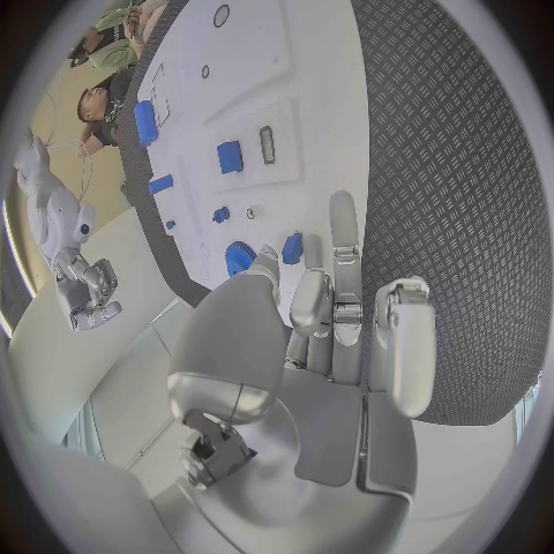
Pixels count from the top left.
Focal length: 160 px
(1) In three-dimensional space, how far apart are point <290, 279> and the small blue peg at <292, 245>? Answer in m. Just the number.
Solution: 0.05
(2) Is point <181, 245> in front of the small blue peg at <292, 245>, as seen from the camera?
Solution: no
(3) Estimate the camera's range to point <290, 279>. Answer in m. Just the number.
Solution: 0.18
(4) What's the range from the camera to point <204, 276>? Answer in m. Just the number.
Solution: 0.30
